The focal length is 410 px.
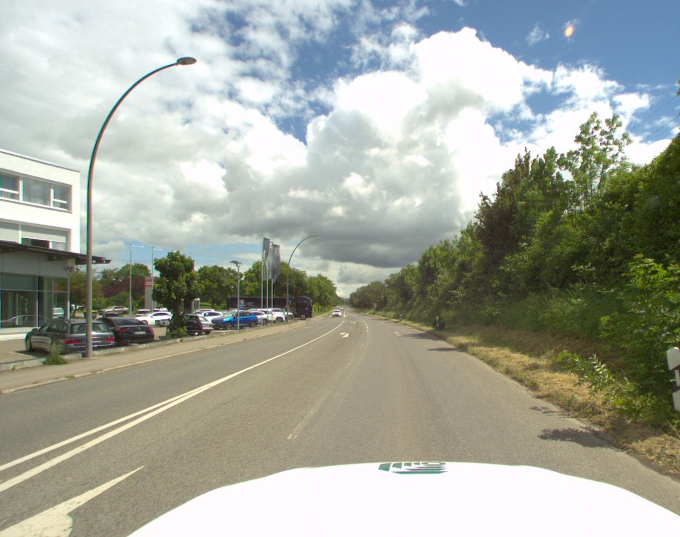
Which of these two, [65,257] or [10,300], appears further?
[10,300]

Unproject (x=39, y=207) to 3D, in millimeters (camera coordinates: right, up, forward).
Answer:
(-18523, 3615, 30153)

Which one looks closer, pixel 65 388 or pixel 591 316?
pixel 591 316

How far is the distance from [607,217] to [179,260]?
21.9 m

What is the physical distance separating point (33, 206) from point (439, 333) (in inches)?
1045

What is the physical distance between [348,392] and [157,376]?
5603mm

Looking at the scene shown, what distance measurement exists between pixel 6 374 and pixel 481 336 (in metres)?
15.2

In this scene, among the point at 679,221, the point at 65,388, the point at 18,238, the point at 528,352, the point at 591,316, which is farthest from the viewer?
the point at 18,238

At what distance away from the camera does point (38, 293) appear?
29.4 meters

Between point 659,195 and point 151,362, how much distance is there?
588 inches

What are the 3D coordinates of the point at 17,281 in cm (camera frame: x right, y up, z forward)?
(-1869, -97, 2818)

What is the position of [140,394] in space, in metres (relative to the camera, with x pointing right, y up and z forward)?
(-3.76, -2.46, 8.58)

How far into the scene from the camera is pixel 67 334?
17.0 meters

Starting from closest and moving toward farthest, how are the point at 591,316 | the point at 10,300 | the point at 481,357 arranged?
the point at 591,316
the point at 481,357
the point at 10,300

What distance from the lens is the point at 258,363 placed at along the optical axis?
1233 cm

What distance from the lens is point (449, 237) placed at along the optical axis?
4196 centimetres

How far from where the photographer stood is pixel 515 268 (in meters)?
18.6

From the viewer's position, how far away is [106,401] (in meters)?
7.93

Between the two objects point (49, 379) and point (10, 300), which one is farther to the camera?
point (10, 300)

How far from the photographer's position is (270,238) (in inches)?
1797

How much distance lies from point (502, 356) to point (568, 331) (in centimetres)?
182

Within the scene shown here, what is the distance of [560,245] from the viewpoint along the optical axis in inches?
513

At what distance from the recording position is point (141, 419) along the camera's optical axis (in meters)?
6.28
